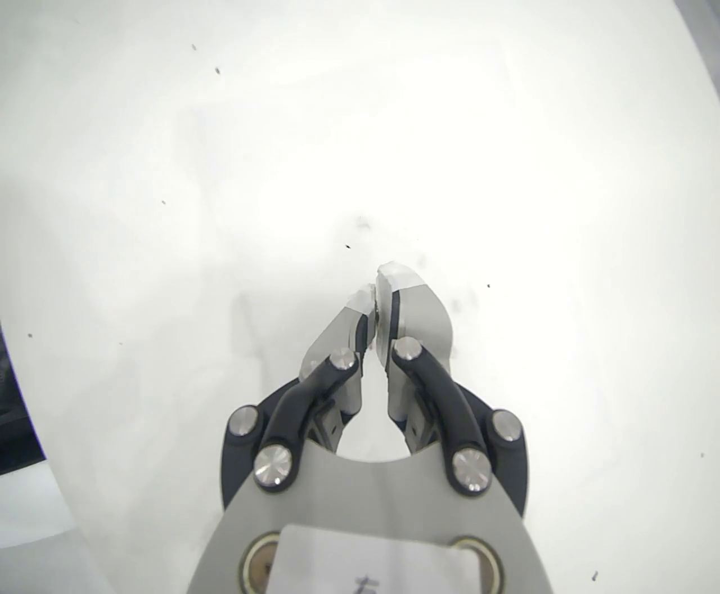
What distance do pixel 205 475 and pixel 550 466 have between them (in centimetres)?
21.1

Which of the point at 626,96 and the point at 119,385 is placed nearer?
the point at 119,385

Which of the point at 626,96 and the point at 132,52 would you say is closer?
the point at 132,52

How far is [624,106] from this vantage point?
0.18m

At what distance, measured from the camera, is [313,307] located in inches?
5.94

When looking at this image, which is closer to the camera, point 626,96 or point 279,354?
point 279,354

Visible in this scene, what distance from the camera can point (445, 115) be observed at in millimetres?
164

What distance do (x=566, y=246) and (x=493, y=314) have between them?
67 millimetres

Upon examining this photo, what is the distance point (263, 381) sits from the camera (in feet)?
0.48

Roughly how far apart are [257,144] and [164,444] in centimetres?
17.8

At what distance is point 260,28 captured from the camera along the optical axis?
0.505ft

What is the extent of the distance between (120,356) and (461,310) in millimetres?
196

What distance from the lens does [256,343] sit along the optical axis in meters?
0.15

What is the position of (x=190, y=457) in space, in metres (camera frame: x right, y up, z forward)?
(-0.098, -0.097, 0.143)

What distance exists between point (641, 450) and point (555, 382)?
0.310ft

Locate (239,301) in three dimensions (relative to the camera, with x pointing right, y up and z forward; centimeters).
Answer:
(-6.9, -1.0, 14.7)

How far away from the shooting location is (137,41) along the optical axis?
147 millimetres

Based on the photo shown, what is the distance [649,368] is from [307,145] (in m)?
0.27

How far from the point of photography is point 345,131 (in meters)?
0.16

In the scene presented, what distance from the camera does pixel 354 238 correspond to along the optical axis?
0.507ft

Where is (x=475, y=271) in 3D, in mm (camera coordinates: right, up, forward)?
(67, 7, 161)
